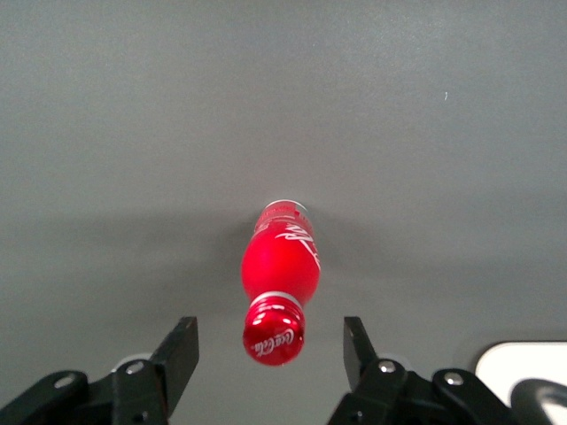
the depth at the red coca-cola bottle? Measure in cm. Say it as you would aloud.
Eighteen centimetres.

